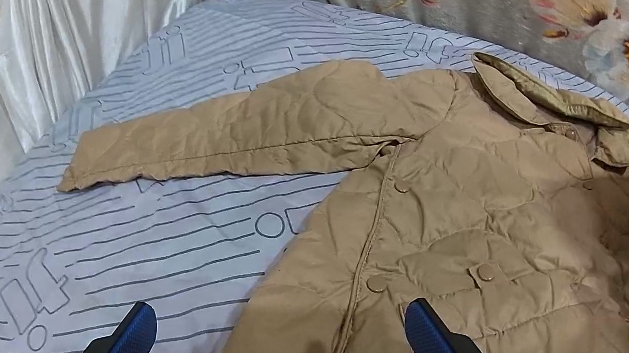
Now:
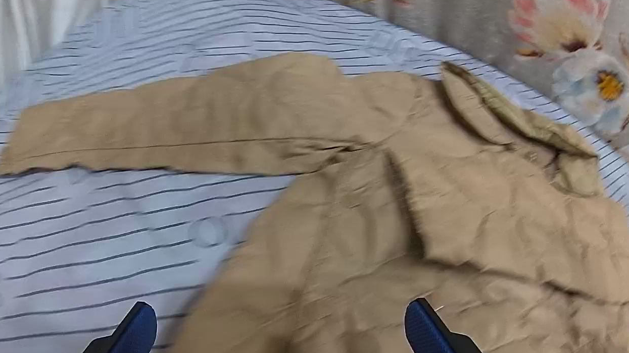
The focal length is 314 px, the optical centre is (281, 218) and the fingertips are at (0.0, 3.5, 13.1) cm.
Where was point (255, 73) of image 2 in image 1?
[302, 83]
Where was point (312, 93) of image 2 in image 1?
[356, 95]
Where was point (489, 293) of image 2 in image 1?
[540, 261]
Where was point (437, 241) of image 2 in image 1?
[484, 218]
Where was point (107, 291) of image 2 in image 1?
[175, 283]
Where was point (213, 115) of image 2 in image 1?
[267, 123]
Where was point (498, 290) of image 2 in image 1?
[548, 259]
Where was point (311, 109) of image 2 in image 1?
[357, 110]
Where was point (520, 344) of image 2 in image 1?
[572, 310]
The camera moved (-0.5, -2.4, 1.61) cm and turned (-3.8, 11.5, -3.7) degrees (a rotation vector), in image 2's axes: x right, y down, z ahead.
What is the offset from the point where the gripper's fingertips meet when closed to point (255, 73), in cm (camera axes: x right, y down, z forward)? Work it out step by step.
In image 1: (302, 83)
Lens distortion: small
Without the rotation = (302, 83) rotated by (3.8, -11.5, 3.7) degrees = (248, 57)
Parallax in y = 57 − 73 = -16 px
Pixels from centre = 57 − 218 = -161 px
Depth = (focal length × move down − pixels from centre × move ahead) ÷ parallax = (314 × (-2.4) − (-161) × 1.61) ÷ (-16) = (-753.6 − (-259.21)) ÷ (-16) = -494.39 ÷ (-16) = 30.9 cm
Right of the camera ≈ -2.7 cm
Down from the camera ≈ -15.5 cm
Offset = (right, down, depth) − fingertips = (-2.7, -15.5, 30.9) − (0.0, 3.5, 13.1) = (-2.7, -19.0, 17.8) cm
Would the fingertips close on that exact spot? no
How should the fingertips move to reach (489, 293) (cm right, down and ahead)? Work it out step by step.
In image 1: (540, 261)
Lens distortion: too large to triangulate
Depth by eye ≈ 18.7 cm
Right of the camera ≈ 15.2 cm
Down from the camera ≈ 5.5 cm
Offset = (right, down, depth) − fingertips = (15.2, 5.5, 18.7) − (0.0, 3.5, 13.1) = (15.2, 2.0, 5.6) cm
Would the fingertips close on that exact spot? no
